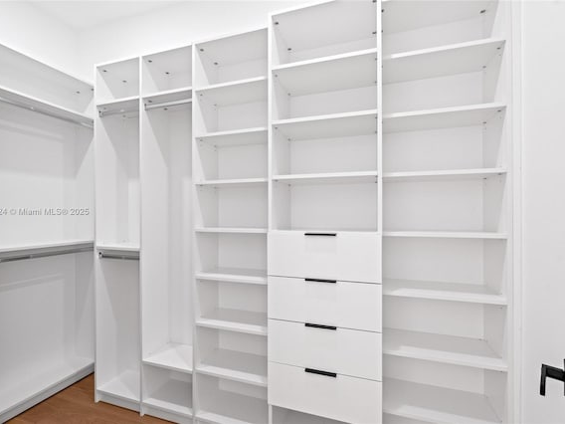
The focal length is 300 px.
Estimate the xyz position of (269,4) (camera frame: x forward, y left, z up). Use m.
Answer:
(2.12, 0.09, 1.44)

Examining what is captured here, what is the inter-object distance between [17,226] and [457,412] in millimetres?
3026

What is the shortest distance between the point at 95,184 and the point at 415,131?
2.23 m

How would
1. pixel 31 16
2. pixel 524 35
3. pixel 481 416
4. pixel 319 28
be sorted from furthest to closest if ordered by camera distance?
pixel 31 16 > pixel 319 28 > pixel 481 416 > pixel 524 35

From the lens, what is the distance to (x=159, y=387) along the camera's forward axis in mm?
2214

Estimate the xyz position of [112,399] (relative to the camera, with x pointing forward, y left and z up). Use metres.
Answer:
(2.19, 1.23, -1.35)

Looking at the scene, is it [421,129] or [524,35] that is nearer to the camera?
[524,35]

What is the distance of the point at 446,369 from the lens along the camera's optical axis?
1.76 meters

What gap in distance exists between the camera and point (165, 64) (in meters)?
2.19

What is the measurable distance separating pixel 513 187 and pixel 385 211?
2.10ft

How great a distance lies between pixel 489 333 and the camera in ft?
5.33

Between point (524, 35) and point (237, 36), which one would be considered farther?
point (237, 36)

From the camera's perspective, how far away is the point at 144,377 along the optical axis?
2075 millimetres

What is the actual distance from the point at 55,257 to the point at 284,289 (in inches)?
80.3

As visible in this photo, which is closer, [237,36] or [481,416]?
[481,416]

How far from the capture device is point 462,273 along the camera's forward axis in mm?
1726

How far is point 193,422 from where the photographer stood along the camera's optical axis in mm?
1937

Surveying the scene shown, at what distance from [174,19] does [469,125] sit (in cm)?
227

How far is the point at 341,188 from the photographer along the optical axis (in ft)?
6.42

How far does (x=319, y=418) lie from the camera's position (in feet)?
6.28

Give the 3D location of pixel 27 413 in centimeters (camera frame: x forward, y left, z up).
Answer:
(205, 174, -137)

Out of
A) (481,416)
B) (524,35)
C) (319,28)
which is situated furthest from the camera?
(319,28)

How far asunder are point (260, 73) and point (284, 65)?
0.50 meters
